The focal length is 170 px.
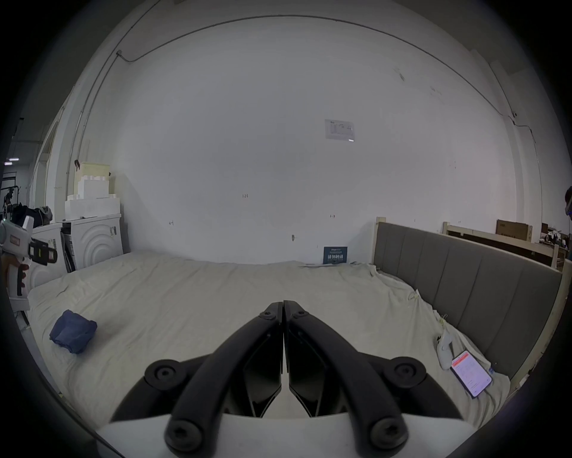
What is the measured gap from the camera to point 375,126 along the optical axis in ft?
3.446

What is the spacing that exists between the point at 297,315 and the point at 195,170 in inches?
52.79

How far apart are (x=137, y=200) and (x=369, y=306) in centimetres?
189.0

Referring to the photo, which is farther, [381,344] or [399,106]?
[399,106]

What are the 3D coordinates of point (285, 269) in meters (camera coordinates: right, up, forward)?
(-0.003, -0.246, 1.038)

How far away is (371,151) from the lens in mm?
1084

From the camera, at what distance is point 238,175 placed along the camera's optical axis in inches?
44.28

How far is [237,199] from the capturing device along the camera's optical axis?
1148 mm

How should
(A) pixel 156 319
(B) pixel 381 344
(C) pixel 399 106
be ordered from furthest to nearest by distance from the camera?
1. (C) pixel 399 106
2. (A) pixel 156 319
3. (B) pixel 381 344

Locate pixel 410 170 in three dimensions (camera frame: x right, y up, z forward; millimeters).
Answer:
(1018, 488, 1093)

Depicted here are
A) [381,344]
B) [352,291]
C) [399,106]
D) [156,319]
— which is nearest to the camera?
[381,344]

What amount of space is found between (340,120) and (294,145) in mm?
424

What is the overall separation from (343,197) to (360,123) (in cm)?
61.4

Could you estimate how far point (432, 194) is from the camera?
111.3 cm

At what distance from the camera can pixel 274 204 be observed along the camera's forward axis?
115.2cm

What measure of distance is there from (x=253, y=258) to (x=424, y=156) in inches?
66.35

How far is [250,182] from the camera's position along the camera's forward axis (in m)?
1.132

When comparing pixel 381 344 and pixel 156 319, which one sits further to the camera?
pixel 156 319

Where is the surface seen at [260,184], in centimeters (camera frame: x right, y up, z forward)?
(-18.0, 31.0, 113.3)

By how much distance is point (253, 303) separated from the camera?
632mm

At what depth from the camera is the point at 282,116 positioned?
1058mm

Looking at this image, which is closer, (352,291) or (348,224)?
(352,291)

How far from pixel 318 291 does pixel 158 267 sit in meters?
0.998
